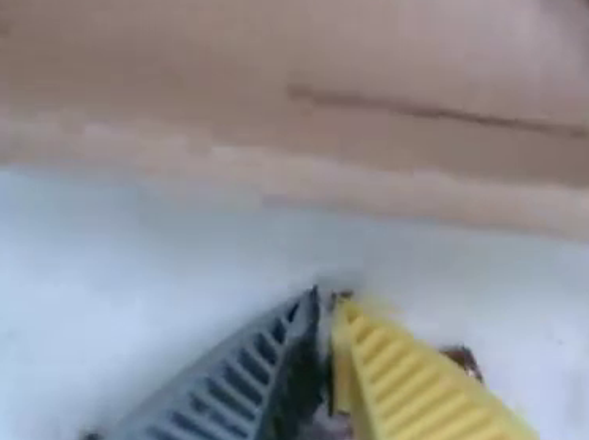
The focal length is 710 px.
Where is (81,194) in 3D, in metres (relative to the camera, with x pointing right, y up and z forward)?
(-0.036, 0.004, 0.125)

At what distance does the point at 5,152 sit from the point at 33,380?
6.9 centimetres

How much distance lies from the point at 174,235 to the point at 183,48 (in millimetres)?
32

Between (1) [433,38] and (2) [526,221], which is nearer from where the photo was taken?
(2) [526,221]

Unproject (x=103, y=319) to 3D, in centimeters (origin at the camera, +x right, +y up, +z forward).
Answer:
(-3.3, -1.7, 13.1)

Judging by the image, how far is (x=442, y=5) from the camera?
11.3cm

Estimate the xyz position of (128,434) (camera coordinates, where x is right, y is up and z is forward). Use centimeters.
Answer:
(-2.1, -2.7, 9.5)

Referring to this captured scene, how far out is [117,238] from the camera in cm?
12.7

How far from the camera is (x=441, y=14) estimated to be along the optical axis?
11.4cm

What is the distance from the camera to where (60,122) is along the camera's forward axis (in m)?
0.08

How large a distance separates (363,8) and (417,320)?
0.06 m

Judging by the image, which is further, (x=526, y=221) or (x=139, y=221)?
(x=139, y=221)

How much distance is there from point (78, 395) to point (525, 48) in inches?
3.93

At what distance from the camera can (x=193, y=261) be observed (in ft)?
0.42

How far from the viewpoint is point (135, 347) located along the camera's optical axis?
0.13 metres

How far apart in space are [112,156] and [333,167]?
24 millimetres

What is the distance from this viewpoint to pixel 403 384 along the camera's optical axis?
105 millimetres

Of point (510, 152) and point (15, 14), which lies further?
point (15, 14)

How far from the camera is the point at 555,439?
0.13 meters

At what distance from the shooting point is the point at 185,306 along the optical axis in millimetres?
129
